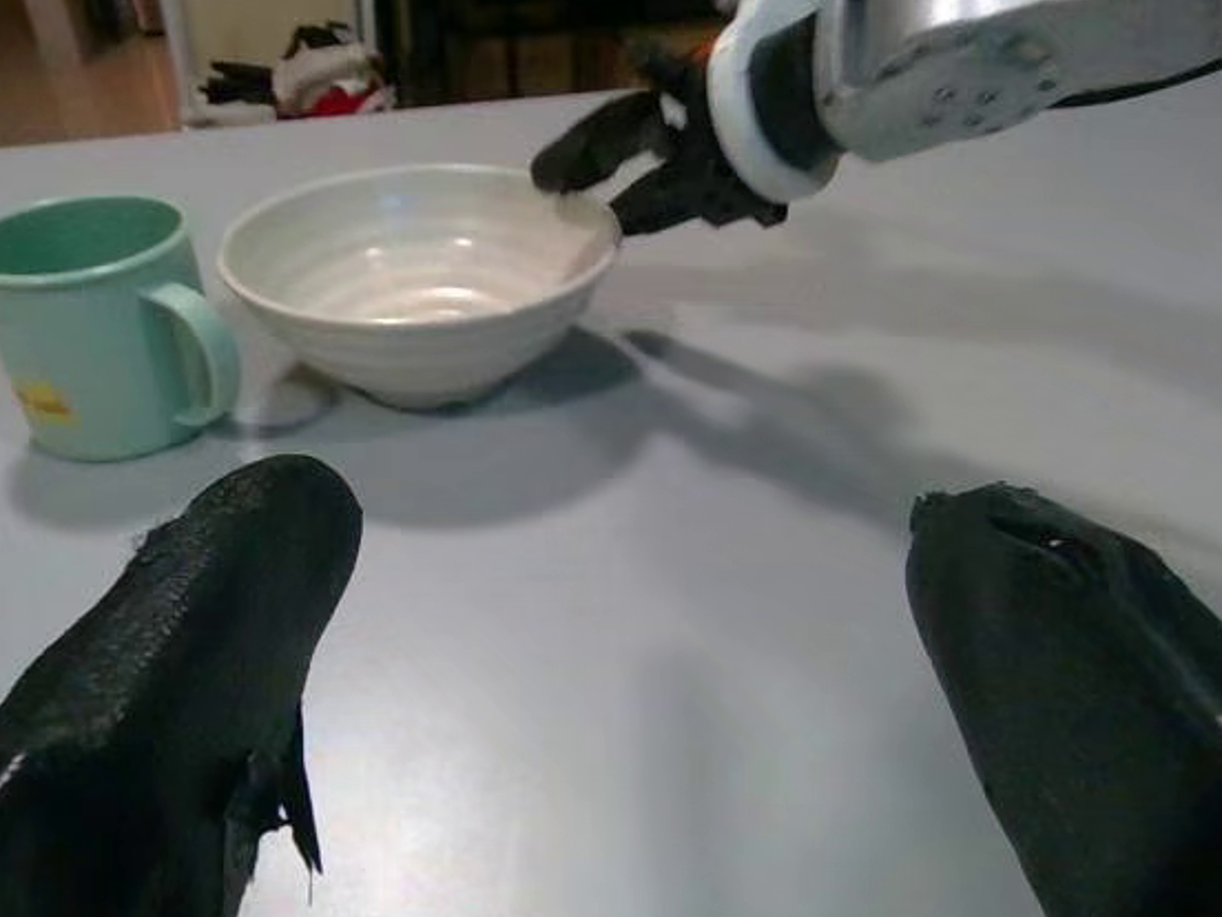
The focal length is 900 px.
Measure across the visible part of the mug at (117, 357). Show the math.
Actual size ≈ 10.7 cm
Opposite edges: (53, 203), (156, 452)
Apparent size = sqrt((156 - 53)^2 + (452 - 203)^2) = 269 px
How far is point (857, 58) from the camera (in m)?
0.260
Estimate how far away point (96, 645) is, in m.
0.065
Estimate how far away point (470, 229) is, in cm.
41.0
